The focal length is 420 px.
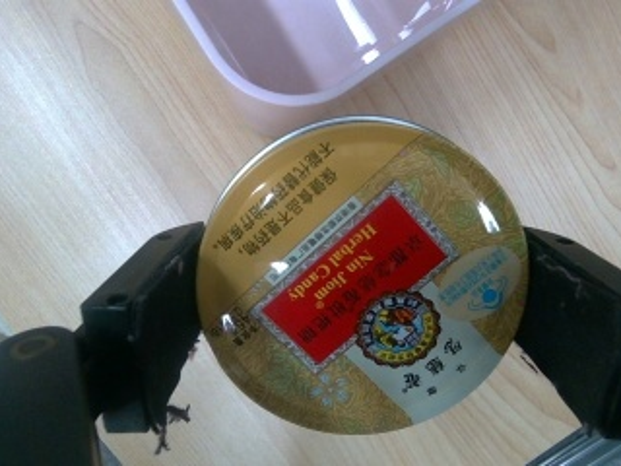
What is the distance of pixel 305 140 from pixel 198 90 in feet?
0.572

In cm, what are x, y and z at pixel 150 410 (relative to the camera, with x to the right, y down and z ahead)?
(-2.7, 3.0, 7.0)

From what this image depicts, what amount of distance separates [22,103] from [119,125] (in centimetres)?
5.0

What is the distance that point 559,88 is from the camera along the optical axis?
25.1cm

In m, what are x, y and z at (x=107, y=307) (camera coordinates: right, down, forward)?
(-0.031, 0.011, 0.065)

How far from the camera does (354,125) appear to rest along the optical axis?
77mm

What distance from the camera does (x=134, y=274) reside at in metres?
0.074

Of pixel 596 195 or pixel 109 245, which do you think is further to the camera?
pixel 596 195

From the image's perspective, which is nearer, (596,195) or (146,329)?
(146,329)

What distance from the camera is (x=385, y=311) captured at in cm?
8.2

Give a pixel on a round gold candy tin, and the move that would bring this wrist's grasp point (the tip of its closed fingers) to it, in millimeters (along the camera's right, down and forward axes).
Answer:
(363,276), offset (1, 2, -31)

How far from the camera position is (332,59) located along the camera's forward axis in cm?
23.4

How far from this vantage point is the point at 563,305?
7.8 cm

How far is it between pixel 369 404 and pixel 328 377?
1.0 cm

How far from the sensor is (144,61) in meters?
0.225

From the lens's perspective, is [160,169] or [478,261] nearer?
[478,261]

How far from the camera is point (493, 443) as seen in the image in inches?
10.90

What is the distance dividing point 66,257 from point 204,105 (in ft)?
0.372
